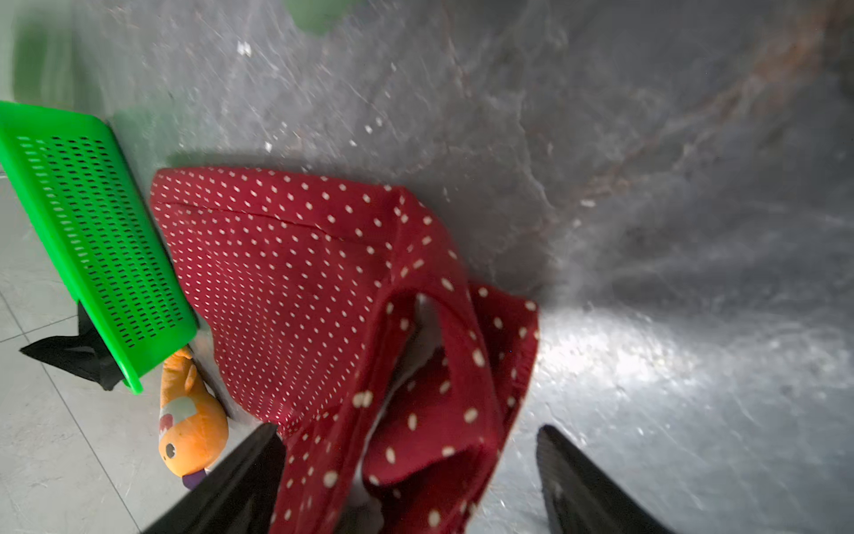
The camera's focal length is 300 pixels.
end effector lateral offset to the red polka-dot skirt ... left 70mm
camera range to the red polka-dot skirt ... 197mm
